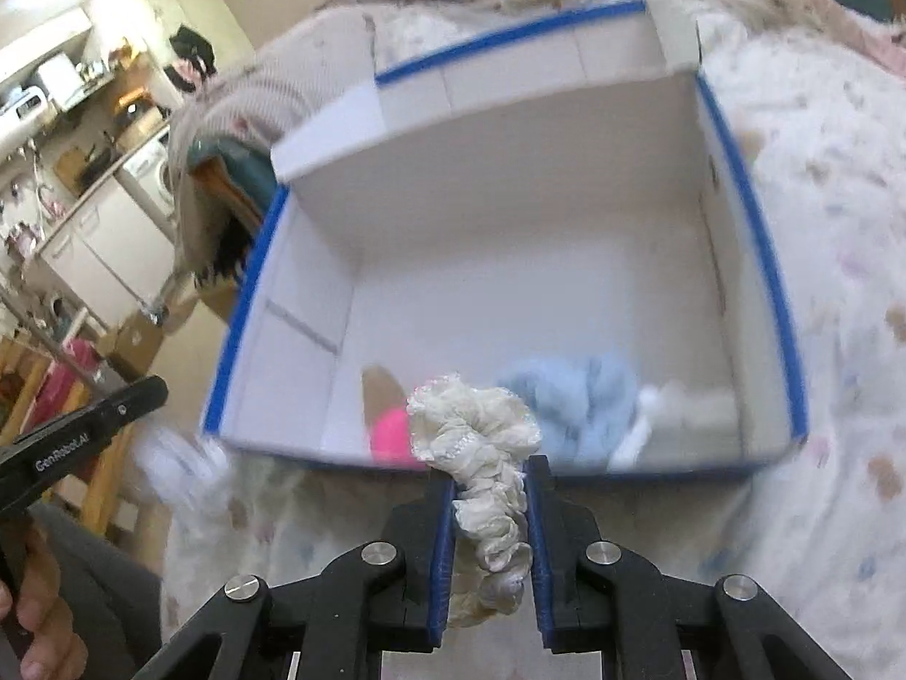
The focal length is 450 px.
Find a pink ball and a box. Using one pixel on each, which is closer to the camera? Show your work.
Pink ball: pixel (392, 431), depth ≈ 29.0 cm
Box: pixel (541, 188), depth ≈ 32.8 cm
Depths: 29.0 < 32.8
Closer: pink ball
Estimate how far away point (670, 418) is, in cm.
24.2
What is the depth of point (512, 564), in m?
0.107
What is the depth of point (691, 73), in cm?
21.3
